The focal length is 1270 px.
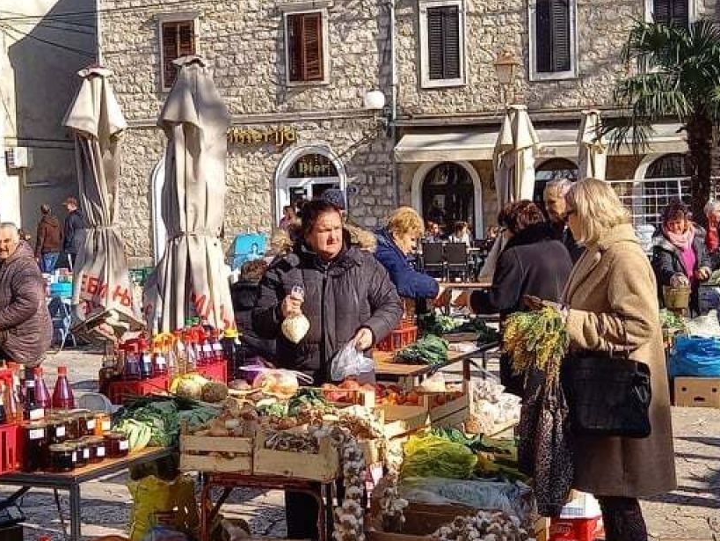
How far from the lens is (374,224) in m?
26.4

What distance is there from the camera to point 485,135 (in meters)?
25.2

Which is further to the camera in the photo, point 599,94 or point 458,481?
point 599,94

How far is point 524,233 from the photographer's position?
7.43 meters

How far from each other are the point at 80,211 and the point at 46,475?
1714 centimetres

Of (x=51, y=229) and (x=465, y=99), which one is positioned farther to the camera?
(x=465, y=99)

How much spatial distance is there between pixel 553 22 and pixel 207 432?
21162mm

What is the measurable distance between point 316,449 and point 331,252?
4.33 ft

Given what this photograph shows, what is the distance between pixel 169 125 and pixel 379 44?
17311 mm

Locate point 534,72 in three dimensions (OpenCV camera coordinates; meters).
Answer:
(3.46, -3.93, 25.24)

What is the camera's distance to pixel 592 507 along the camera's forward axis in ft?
19.5

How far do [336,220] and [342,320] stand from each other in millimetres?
468

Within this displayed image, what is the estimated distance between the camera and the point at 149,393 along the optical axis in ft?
21.1

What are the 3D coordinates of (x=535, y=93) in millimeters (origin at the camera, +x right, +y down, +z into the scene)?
(3497, -3513, 25226)

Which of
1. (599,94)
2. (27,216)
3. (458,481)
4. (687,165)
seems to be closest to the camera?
(458,481)

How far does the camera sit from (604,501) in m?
5.06

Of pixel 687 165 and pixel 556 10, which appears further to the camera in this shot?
pixel 556 10

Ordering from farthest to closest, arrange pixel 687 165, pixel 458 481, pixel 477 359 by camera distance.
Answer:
pixel 687 165, pixel 477 359, pixel 458 481

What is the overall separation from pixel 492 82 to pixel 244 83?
549 centimetres

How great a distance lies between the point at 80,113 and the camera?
10.7 metres

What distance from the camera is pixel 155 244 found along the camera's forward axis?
28.0 meters

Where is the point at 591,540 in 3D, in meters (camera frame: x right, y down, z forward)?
(1.10, 1.28, 5.97)

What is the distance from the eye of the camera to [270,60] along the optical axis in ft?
89.1
